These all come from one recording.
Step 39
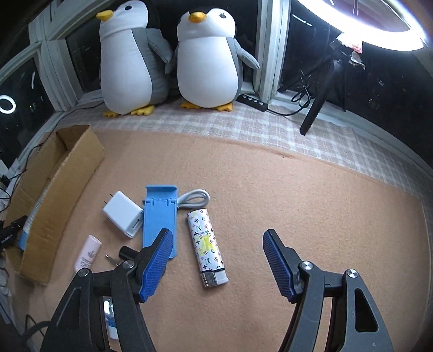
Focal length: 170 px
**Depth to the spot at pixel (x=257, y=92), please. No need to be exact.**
Along the camera's viewing axis, the spot at pixel (x=257, y=92) is 0.32 m out.

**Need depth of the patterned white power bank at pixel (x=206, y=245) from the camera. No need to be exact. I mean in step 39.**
Measured from the camera, the patterned white power bank at pixel (x=206, y=245) is 0.16 m away.

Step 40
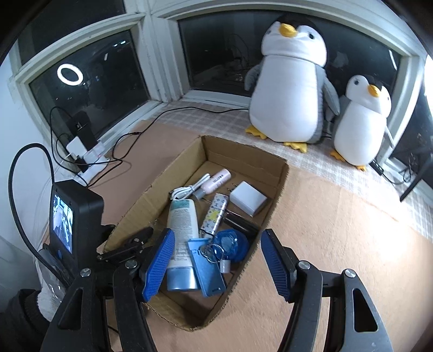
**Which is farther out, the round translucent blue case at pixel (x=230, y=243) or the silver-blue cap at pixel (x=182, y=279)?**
Checking the round translucent blue case at pixel (x=230, y=243) against the silver-blue cap at pixel (x=182, y=279), the farther from the camera turns out to be the round translucent blue case.

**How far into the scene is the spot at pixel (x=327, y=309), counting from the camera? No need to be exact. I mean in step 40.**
The spot at pixel (x=327, y=309) is at a depth of 0.15 m.

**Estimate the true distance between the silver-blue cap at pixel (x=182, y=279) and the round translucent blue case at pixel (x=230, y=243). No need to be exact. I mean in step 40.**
The vector from the silver-blue cap at pixel (x=182, y=279) to the round translucent blue case at pixel (x=230, y=243) has a length of 0.08 m.

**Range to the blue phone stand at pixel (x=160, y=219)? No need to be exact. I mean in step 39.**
From where the picture was taken, the blue phone stand at pixel (x=160, y=219) is about 0.17 m away.

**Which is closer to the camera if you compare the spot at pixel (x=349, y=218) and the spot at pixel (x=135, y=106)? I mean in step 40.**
Of the spot at pixel (x=349, y=218) and the spot at pixel (x=135, y=106), the camera is closer to the spot at pixel (x=349, y=218).

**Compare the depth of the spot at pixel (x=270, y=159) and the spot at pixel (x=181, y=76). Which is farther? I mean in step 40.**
From the camera's viewpoint, the farther of the spot at pixel (x=270, y=159) and the spot at pixel (x=181, y=76) is the spot at pixel (x=181, y=76).

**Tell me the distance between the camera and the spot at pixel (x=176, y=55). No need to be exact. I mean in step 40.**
The distance from the camera to the spot at pixel (x=176, y=55) is 0.41 m.

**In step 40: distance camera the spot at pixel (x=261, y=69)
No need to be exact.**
The spot at pixel (x=261, y=69) is at a depth of 0.27 m.

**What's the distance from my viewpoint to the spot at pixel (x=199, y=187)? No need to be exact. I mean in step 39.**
Looking through the camera, the spot at pixel (x=199, y=187) is about 0.20 m away.

